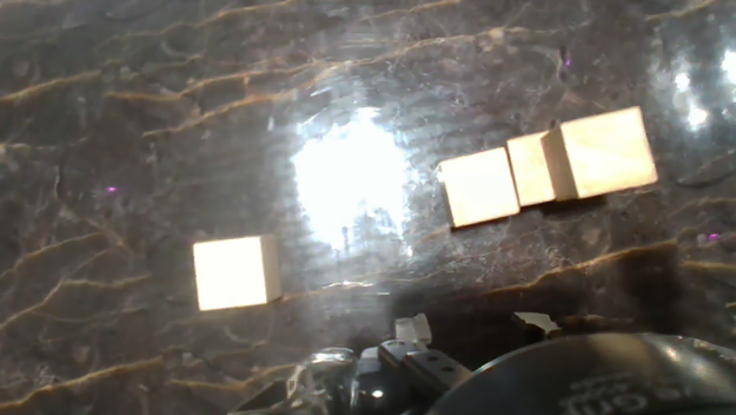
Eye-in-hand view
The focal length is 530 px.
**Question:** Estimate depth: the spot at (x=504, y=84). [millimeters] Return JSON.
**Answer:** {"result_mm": 266}

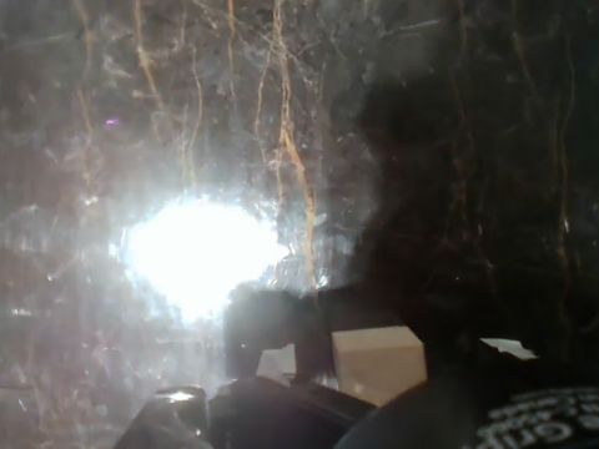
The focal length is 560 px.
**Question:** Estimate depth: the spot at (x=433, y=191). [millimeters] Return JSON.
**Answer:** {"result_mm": 227}

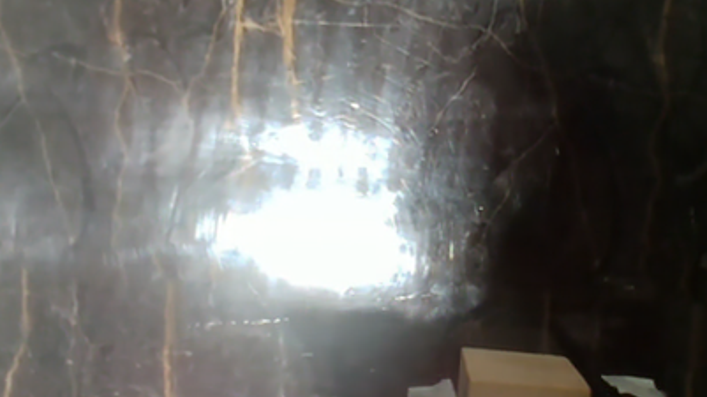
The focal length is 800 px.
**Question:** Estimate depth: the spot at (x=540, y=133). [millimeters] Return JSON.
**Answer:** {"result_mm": 217}

